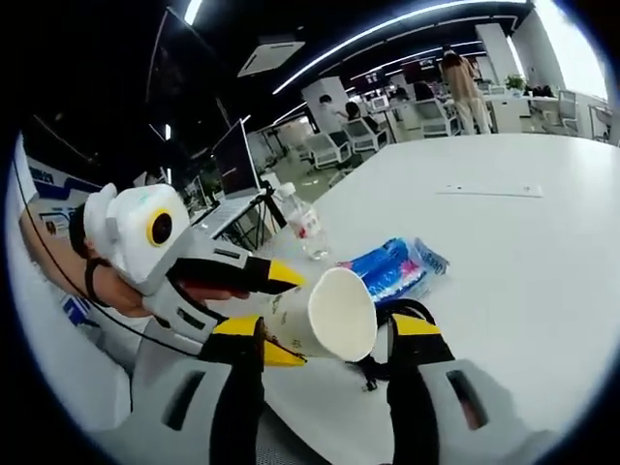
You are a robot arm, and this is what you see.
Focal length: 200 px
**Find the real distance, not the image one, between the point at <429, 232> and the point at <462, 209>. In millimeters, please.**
~104 millimeters.

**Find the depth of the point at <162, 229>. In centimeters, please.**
~10.7 centimeters.

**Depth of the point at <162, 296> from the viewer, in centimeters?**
~11.2 centimeters.

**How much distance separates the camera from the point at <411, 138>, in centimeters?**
~401.7 centimeters.

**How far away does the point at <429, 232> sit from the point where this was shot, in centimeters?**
~35.9 centimeters.

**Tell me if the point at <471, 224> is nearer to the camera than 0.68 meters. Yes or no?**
Yes.

